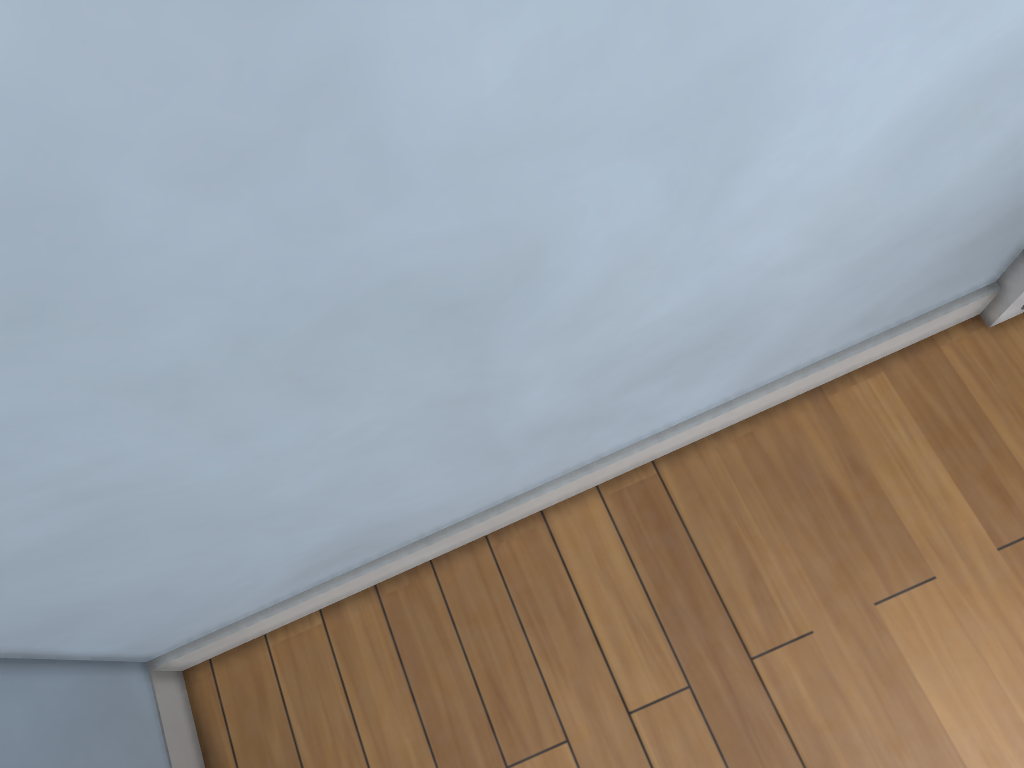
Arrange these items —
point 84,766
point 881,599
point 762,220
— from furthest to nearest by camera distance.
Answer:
point 881,599
point 84,766
point 762,220

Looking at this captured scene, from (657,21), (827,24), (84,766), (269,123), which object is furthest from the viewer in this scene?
(84,766)

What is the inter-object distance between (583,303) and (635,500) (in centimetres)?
84.4

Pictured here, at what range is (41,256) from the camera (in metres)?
0.581

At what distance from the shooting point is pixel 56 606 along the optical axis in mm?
1199

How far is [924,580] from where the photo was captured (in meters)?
1.608

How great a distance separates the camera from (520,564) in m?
1.741

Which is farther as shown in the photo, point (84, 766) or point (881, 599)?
point (881, 599)

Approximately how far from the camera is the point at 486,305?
90.3 centimetres

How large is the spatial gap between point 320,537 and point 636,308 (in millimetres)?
686

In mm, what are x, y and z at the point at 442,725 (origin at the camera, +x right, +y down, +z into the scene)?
(-139, 684, 1660)

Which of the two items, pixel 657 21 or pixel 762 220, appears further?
pixel 762 220

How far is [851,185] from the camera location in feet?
3.275

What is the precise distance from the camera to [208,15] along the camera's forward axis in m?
0.468

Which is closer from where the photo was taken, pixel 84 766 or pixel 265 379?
pixel 265 379

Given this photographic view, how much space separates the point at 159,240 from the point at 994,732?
162.3 centimetres

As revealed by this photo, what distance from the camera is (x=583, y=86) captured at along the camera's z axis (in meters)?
0.647

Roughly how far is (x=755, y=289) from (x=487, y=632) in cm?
92.3

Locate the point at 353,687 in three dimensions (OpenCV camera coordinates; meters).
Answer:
(-0.327, 0.626, 1.712)

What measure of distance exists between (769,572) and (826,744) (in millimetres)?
323

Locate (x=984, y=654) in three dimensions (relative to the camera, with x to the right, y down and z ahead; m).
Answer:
(0.883, 0.505, 1.550)

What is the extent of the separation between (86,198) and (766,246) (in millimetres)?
794

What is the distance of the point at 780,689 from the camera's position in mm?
1585
